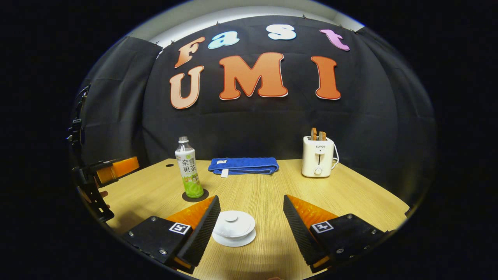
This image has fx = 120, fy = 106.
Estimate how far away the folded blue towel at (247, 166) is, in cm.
58.8
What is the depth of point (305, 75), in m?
0.541
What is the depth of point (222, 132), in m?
0.724
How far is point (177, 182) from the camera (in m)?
0.437
